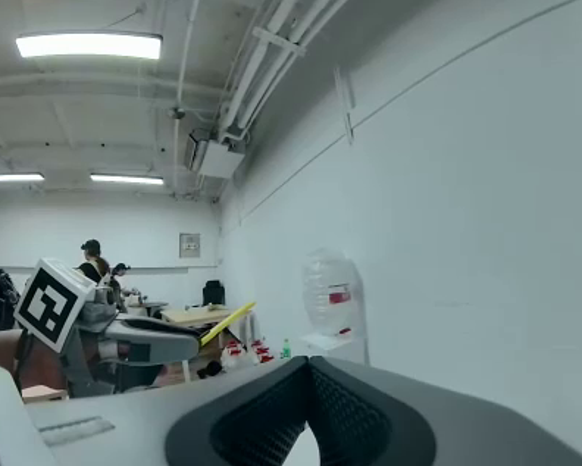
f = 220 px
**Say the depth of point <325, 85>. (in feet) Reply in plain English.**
The scene depth at point <325, 85> is 5.3 feet.

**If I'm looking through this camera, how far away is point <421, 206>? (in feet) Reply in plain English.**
Point <421, 206> is at a depth of 2.9 feet.

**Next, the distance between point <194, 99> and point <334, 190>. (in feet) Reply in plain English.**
Measured in 3D, the distance from point <194, 99> to point <334, 190> is 7.1 feet.

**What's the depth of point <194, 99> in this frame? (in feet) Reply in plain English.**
Point <194, 99> sits 7.9 feet from the camera.

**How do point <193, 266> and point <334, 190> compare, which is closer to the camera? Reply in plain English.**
Weighing point <193, 266> against point <334, 190> for camera distance, the nearer is point <334, 190>.

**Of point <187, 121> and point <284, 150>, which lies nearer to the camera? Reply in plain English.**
Between point <284, 150> and point <187, 121>, the nearer to the camera turns out to be point <284, 150>.

